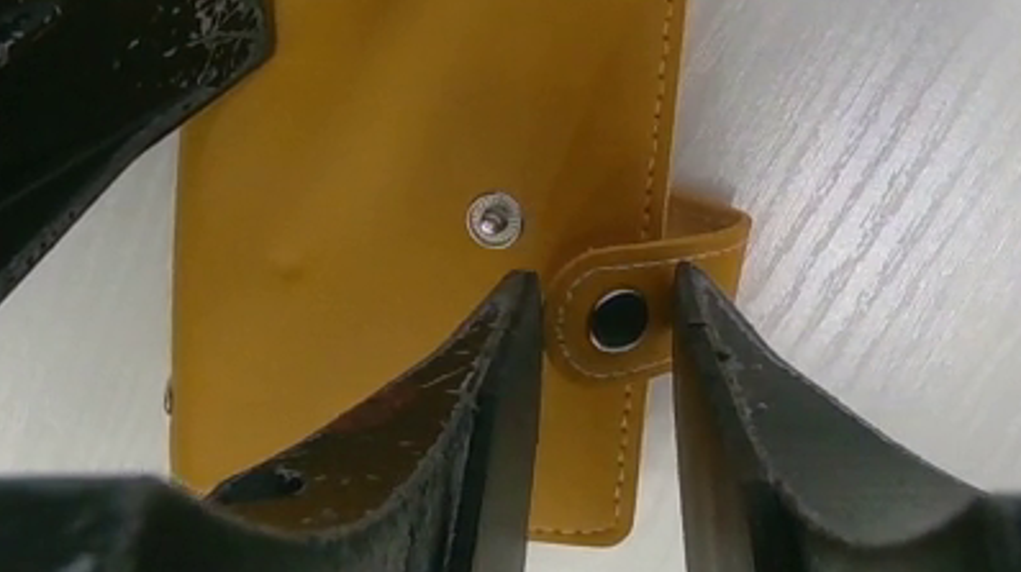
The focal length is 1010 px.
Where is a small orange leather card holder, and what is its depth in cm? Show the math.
Position in the image: (432, 121)
Endpoints: (177, 180), (750, 221)
Apparent size = sqrt((750 - 177)**2 + (221 - 180)**2) = 574 px
Actual size ~ 9.2 cm
Depth = focal length * actual size / apparent size = 1010 * 9.2 / 574 = 16.2 cm
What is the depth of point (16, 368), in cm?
17.7
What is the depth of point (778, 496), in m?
0.070
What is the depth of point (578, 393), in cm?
16.0
